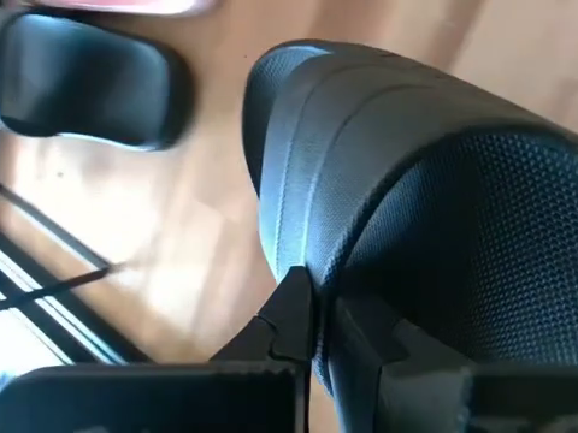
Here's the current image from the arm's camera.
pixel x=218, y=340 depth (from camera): 32.7 cm
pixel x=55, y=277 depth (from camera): 41.7 cm
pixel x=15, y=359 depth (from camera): 47.0 cm
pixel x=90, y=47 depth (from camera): 30.6 cm
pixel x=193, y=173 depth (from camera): 30.3 cm
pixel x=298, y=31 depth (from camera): 24.3 cm
